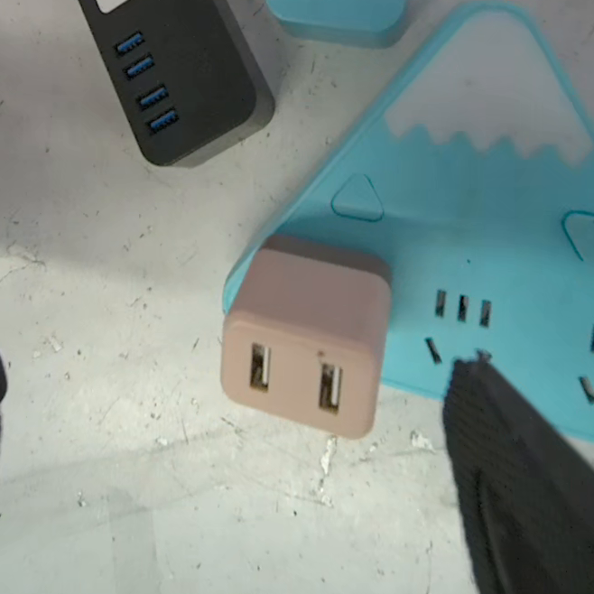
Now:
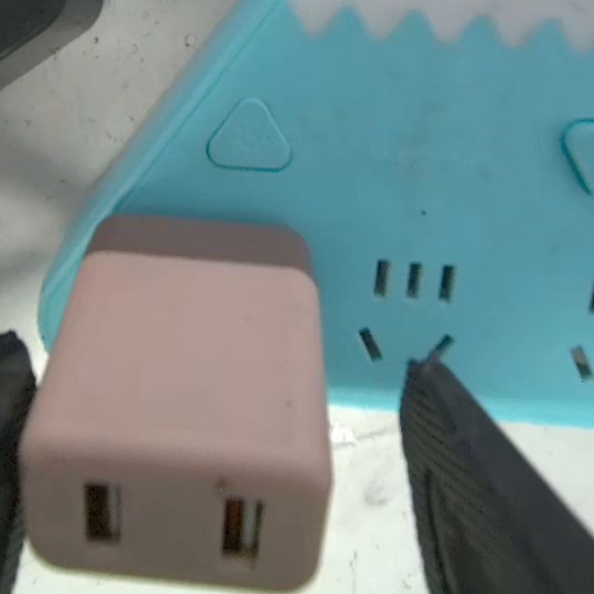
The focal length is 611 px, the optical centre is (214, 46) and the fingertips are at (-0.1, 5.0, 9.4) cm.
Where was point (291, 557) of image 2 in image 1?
[356, 415]
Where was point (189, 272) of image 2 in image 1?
[314, 267]
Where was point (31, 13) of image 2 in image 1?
[233, 114]
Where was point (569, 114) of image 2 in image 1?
[566, 206]
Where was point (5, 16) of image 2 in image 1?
[219, 114]
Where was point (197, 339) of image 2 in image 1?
[314, 296]
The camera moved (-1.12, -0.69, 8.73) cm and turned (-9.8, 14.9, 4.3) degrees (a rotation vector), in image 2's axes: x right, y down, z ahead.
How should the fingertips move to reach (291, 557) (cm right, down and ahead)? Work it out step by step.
Same point in image 1: (356, 415)
Lens distortion: small
With the camera's turn undone = (356, 415) rotated by (9.8, -14.9, -4.3) degrees = (210, 272)
Shift in y = 272 − 557 = -285 px
Pixels from centre = 272 − 46 = 226 px
Depth = (focal length × move down − pixels from centre × move ahead) / shift = (611 × (-0.69) − 226 × 8.73) / (-285) = (-421.59 − 1972.98) / (-285) = -2394.57 / (-285) = 8.4 cm
Right of the camera ≈ 1.1 cm
Down from the camera ≈ 6.6 cm
From the fingertips = (right, down, depth) − fingertips = (1.1, 6.6, 8.4) − (-0.1, 5.0, 9.4) = (1.2, 1.6, -1.0) cm
If I closed now, would that point be between the fingertips? yes
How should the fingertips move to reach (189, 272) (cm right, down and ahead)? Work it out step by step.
Same point in image 1: (314, 267)
Lens distortion: small, but non-square pixels can throw off triangulation
Estimated depth ≈ 10.1 cm
Right of the camera ≈ -0.4 cm
Down from the camera ≈ 3.5 cm
From the fingertips = (right, down, depth) − fingertips = (-0.4, 3.5, 10.1) − (-0.1, 5.0, 9.4) = (-0.3, -1.5, 0.7) cm
If I closed now, would that point be between the fingertips? maybe
